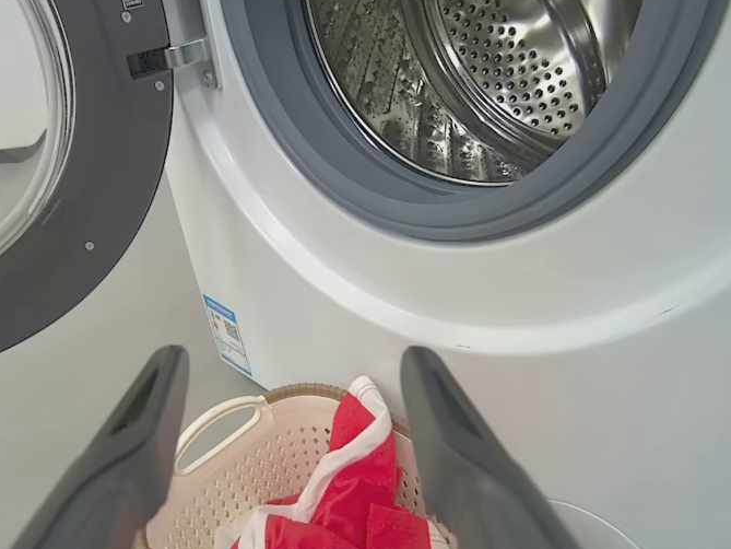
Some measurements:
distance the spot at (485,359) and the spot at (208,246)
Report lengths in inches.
14.1

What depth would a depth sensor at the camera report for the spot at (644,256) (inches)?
13.0

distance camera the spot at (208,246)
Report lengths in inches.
24.4

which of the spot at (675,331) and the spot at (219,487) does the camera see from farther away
spot at (219,487)

